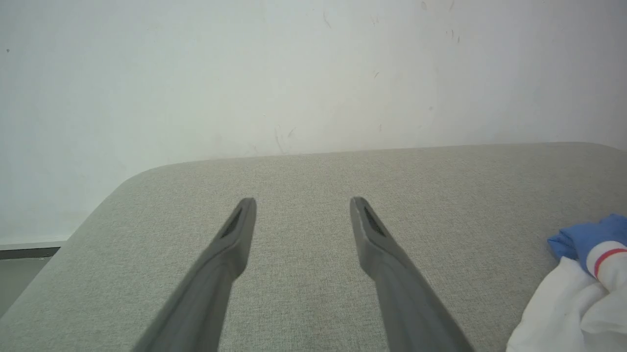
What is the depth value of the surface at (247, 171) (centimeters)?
Approx. 41.7 cm
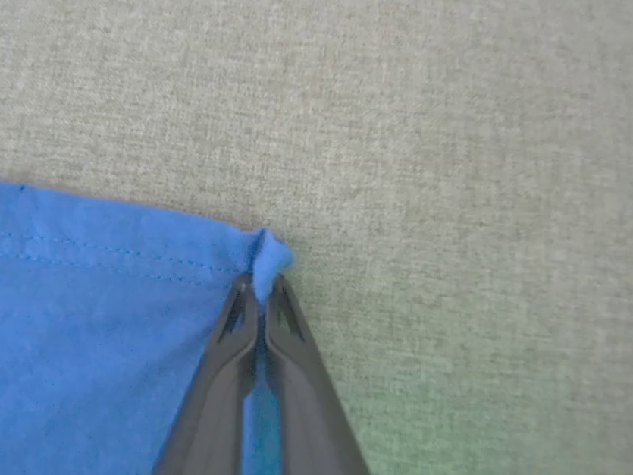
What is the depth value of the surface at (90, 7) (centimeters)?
Approx. 11.1 cm
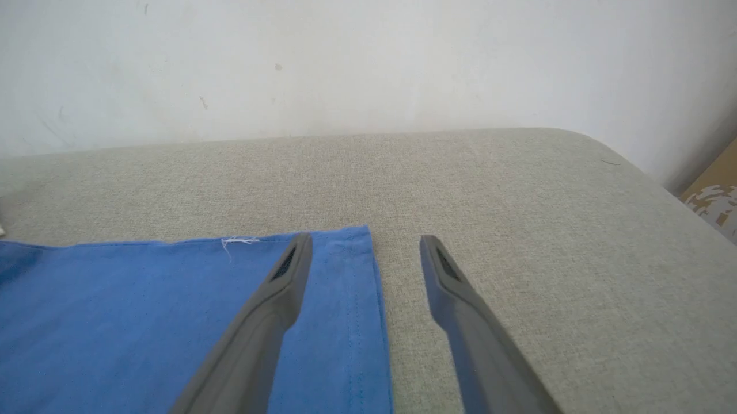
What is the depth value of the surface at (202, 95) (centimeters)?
Approx. 43.2 cm
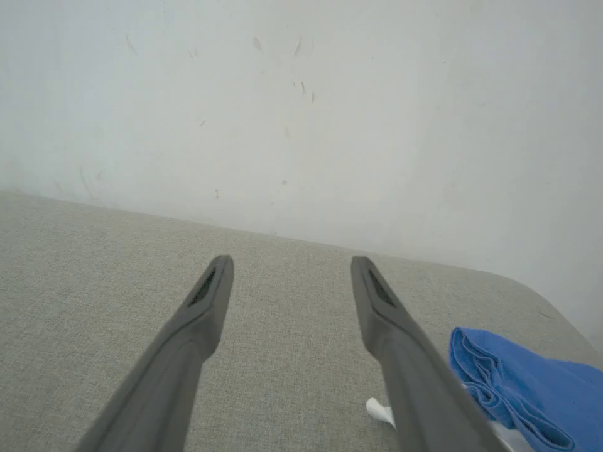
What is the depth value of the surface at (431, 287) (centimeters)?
Approx. 41.1 cm
